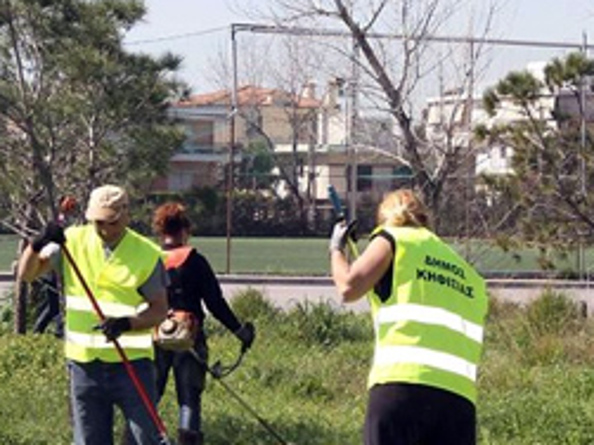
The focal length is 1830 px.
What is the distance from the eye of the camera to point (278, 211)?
47.0 meters

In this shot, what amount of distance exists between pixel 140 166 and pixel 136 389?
10746 millimetres

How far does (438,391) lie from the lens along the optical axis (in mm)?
7320

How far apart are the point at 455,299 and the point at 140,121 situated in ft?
41.1

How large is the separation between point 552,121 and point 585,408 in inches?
188

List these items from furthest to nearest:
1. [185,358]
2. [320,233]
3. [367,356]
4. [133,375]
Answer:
[320,233] → [367,356] → [185,358] → [133,375]

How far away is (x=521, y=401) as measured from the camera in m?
14.5

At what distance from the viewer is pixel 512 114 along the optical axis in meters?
19.3

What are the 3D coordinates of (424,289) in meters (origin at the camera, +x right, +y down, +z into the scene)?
(0.51, 0.27, 7.35)

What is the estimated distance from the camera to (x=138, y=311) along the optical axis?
9230mm

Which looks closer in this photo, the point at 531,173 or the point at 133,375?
the point at 133,375

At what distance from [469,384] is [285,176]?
39.3m

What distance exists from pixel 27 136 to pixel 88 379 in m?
10.9

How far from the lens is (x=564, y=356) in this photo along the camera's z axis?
691 inches

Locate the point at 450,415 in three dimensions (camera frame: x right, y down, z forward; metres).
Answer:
(0.62, 0.78, 7.35)

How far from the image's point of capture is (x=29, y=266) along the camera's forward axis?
959cm

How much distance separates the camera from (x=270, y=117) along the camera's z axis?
45990mm

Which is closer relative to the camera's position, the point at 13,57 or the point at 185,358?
the point at 185,358

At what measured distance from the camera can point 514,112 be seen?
18.7m

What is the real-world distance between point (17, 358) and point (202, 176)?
28.5 meters

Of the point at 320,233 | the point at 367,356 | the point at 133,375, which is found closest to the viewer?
the point at 133,375

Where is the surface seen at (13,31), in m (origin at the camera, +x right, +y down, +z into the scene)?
(-3.02, -2.02, 19.58)

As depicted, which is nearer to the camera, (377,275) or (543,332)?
(377,275)
